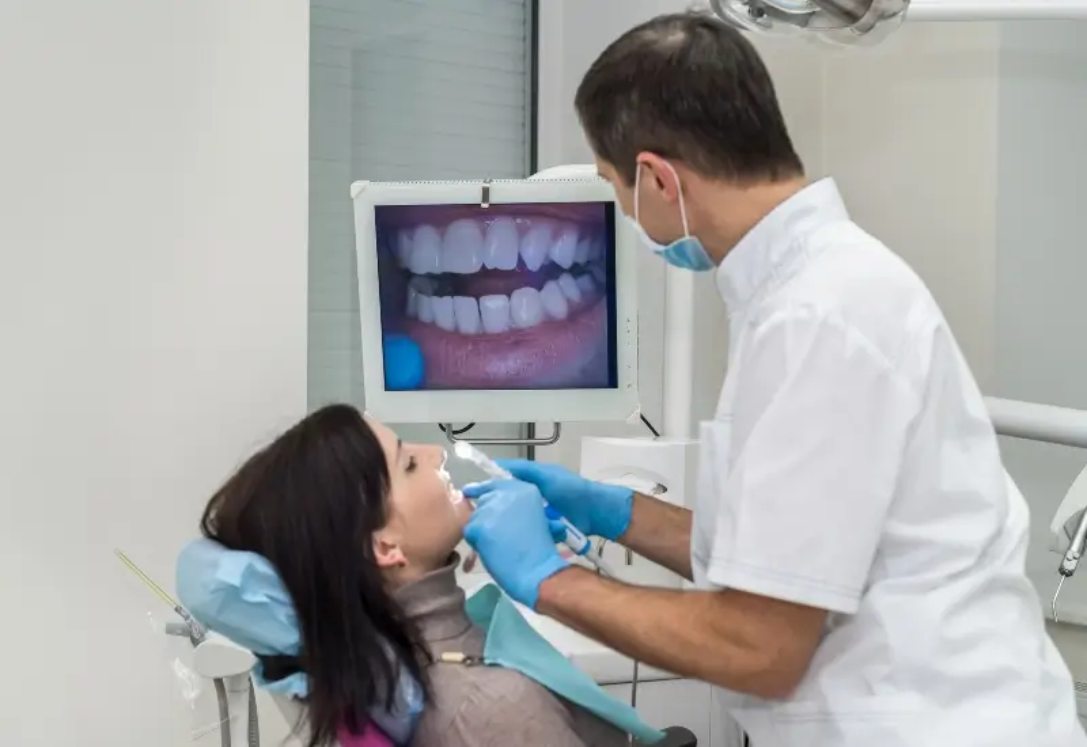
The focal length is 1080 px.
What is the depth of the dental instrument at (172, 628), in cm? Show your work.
Edges: (115, 550), (202, 642)
Actual size: about 19.9 cm
Apparent size = sqrt((202 - 115)^2 + (642 - 550)^2) = 127 px
Depth = focal length * actual size / apparent size = 1080 * 19.9 / 127 = 169.2 cm
